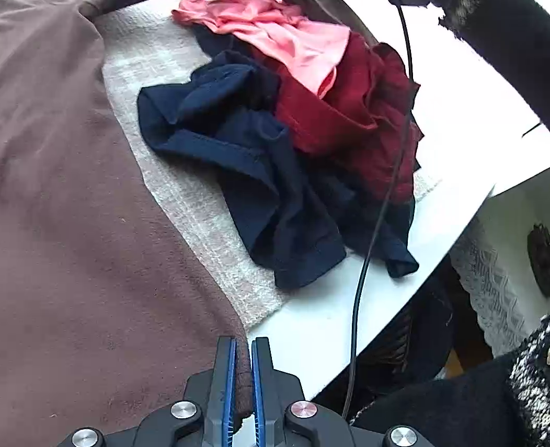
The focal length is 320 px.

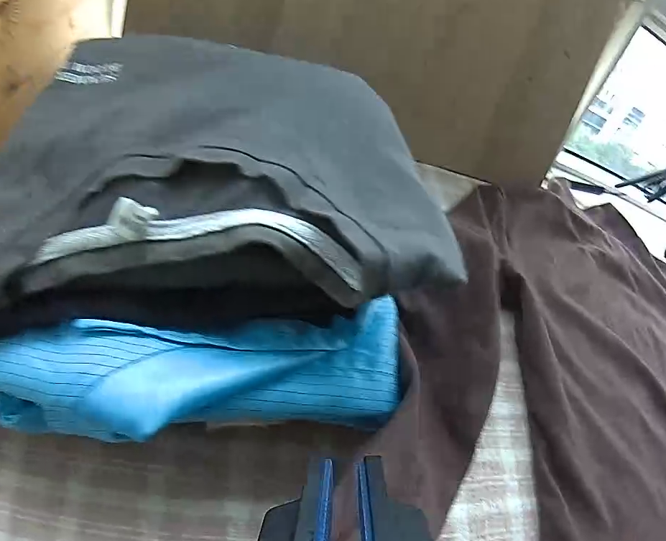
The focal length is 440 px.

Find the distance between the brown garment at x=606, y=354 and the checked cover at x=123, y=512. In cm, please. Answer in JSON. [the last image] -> {"answer_cm": 40.2}
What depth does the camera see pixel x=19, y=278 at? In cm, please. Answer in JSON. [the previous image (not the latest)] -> {"answer_cm": 15.0}
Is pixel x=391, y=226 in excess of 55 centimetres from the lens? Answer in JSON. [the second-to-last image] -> {"answer": false}
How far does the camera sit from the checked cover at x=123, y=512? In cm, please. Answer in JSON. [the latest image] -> {"answer_cm": 18.6}
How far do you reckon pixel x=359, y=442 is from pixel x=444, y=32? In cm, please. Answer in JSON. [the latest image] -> {"answer_cm": 40.5}
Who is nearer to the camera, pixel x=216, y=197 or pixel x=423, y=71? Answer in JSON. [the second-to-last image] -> {"answer": "pixel x=216, y=197"}
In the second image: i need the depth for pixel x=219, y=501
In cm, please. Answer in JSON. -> {"answer_cm": 20.4}
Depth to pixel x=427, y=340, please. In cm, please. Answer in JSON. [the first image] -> {"answer_cm": 70.7}
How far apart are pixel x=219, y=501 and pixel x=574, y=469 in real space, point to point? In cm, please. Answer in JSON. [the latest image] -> {"answer_cm": 24.2}
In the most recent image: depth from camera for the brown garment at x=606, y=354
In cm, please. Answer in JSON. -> {"answer_cm": 34.6}
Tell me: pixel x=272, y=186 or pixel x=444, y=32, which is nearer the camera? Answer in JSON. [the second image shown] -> {"answer": "pixel x=272, y=186"}
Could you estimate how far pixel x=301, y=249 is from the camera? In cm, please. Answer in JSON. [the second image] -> {"answer_cm": 17.3}
